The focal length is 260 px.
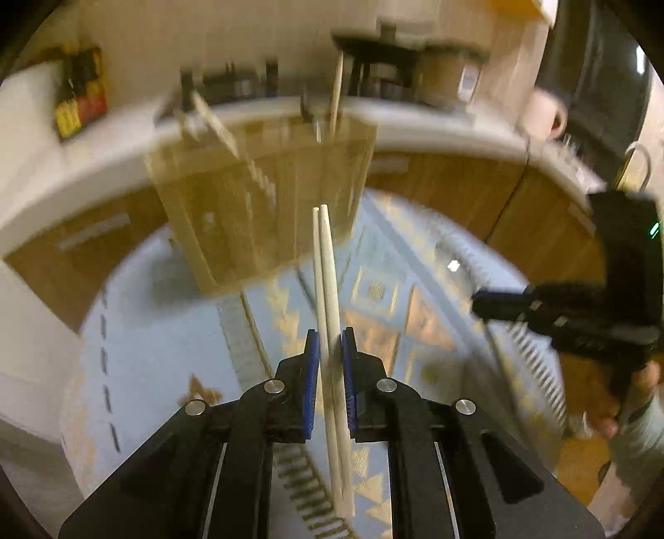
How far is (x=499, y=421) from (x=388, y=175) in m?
0.440

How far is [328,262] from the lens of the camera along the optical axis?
150mm

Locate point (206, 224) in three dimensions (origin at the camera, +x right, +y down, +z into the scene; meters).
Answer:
(-0.094, -0.039, 0.174)

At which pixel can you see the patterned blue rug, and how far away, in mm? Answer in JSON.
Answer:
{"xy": [137, 357], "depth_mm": 183}

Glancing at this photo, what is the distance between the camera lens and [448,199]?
620mm

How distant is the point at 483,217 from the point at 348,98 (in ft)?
2.127

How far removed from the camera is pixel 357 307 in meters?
0.249

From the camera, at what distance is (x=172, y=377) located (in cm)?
18.0

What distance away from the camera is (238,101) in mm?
365

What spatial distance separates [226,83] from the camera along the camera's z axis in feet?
1.296

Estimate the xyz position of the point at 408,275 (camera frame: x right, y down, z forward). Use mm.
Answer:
(88, 1, 282)

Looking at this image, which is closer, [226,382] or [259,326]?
[226,382]

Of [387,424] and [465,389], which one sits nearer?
[387,424]

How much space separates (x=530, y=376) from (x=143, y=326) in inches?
16.85

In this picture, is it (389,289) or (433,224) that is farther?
(433,224)

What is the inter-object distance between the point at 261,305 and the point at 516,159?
81.8 centimetres

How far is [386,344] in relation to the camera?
228 mm

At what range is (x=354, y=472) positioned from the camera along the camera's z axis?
0.154m
